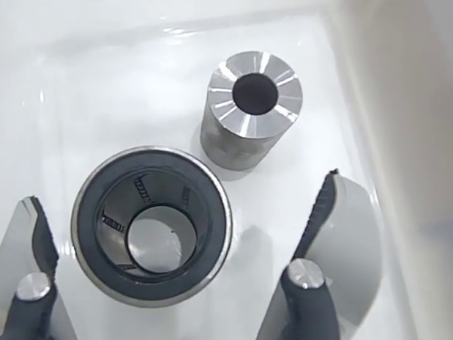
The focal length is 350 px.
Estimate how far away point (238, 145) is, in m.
0.145
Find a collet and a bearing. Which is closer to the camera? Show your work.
Collet: at (238, 142), depth ≈ 14.2 cm
Bearing: at (154, 292), depth ≈ 10.6 cm
Depths: 10.6 < 14.2
Answer: bearing
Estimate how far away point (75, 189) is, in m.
0.181
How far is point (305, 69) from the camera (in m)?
0.195
